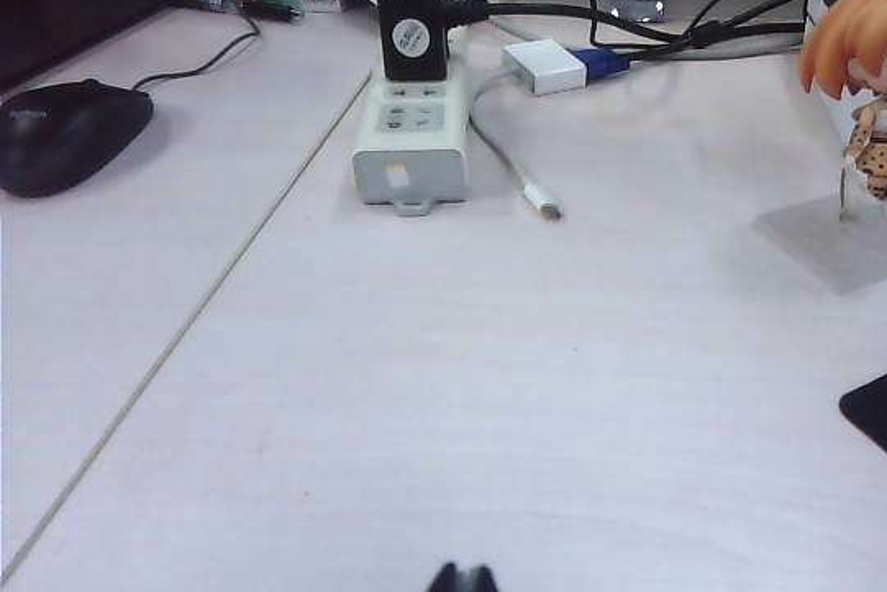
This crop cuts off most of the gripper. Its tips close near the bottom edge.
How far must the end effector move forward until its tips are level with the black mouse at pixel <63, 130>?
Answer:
0.325 meters
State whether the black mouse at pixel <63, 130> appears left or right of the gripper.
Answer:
left
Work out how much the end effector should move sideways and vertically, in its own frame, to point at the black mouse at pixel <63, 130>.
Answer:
0.251 meters to the left; 0.046 meters down
